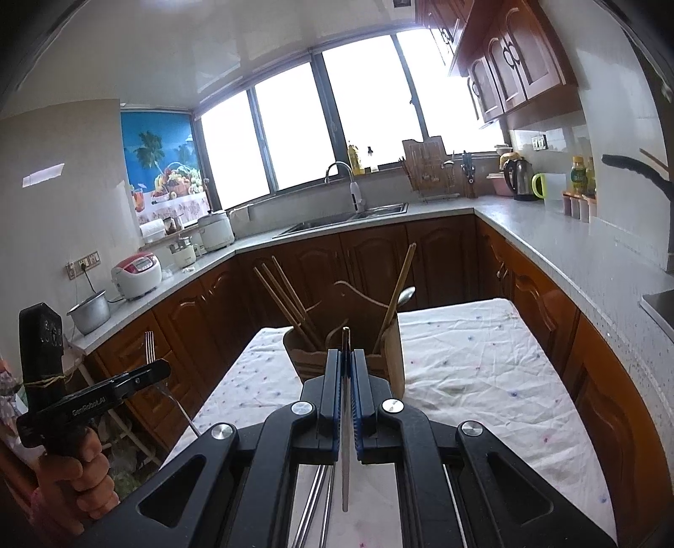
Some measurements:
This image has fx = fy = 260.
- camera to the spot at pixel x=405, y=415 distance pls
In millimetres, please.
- 72 millimetres.
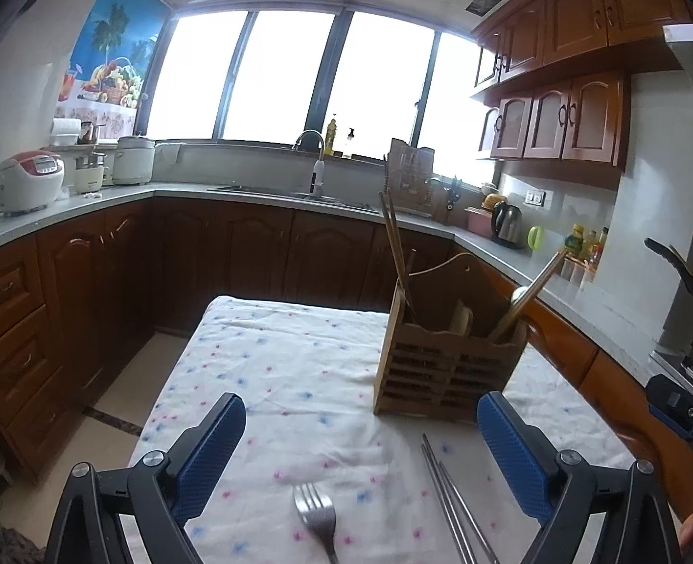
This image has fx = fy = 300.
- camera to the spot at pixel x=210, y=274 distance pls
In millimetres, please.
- 1284 millimetres.
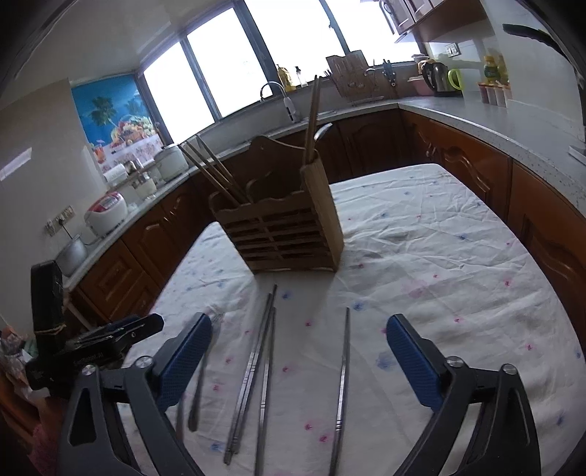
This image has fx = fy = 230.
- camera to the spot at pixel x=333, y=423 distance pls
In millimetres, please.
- 133 millimetres.
